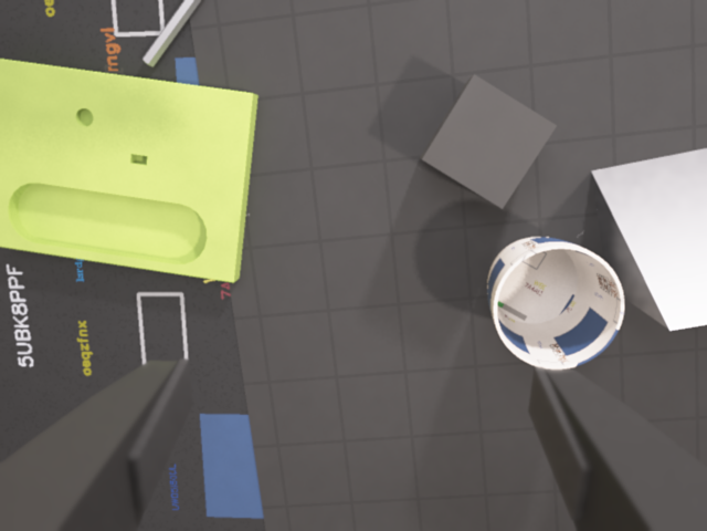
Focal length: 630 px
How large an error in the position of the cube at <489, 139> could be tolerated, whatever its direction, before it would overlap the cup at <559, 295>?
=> approx. 0.8 inches
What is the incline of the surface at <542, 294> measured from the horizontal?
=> approx. 0 degrees
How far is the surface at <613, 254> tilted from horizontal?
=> approx. 90 degrees
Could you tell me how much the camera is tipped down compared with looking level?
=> approx. 78 degrees
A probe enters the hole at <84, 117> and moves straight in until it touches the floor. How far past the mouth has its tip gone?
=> approx. 0.2 inches
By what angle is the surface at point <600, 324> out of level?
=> approx. 88 degrees
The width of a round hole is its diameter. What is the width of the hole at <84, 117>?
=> approx. 0.4 inches
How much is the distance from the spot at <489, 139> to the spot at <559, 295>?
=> approx. 4.0 inches
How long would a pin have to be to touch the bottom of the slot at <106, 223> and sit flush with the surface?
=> approx. 0.4 inches
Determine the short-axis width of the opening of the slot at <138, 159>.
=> approx. 0.2 inches
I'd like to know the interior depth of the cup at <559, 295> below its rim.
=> approx. 2.1 inches
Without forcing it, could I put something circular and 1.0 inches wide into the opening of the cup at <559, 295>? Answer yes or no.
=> yes
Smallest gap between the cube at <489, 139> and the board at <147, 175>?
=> approx. 3.5 inches
